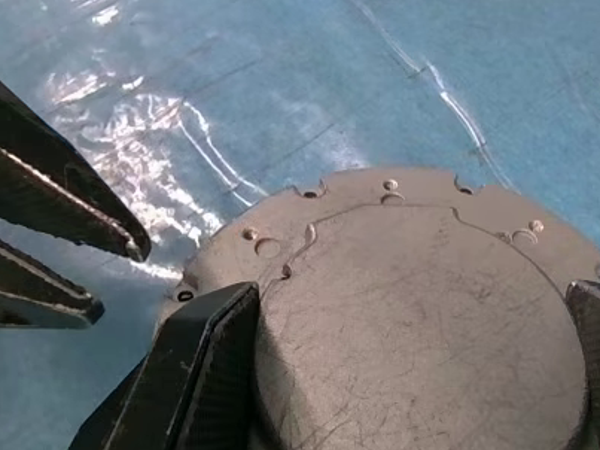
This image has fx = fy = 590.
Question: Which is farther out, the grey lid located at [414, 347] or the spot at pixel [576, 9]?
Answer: The spot at pixel [576, 9]

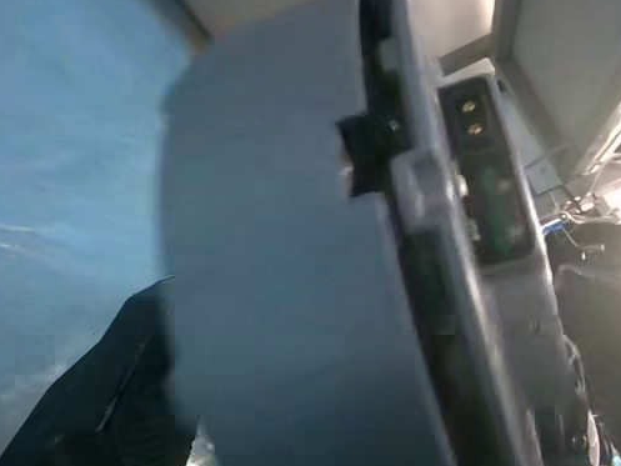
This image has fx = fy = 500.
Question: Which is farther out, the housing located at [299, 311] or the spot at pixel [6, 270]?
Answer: The spot at pixel [6, 270]

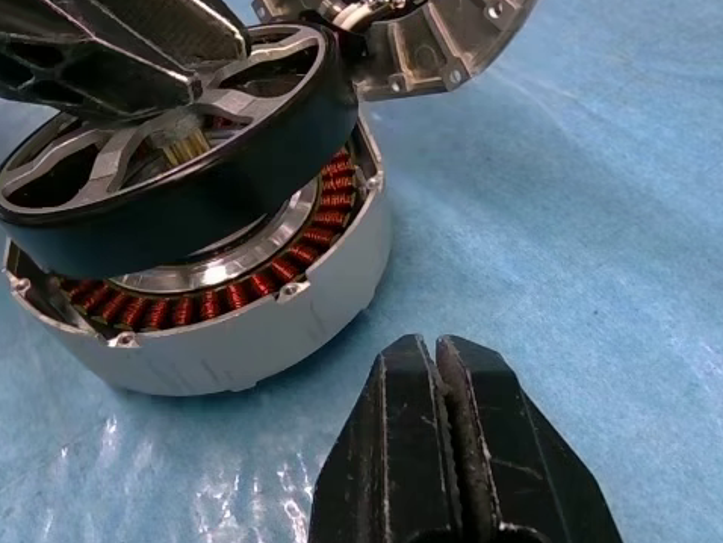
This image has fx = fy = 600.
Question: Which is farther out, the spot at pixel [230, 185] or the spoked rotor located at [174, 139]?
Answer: The spoked rotor located at [174, 139]

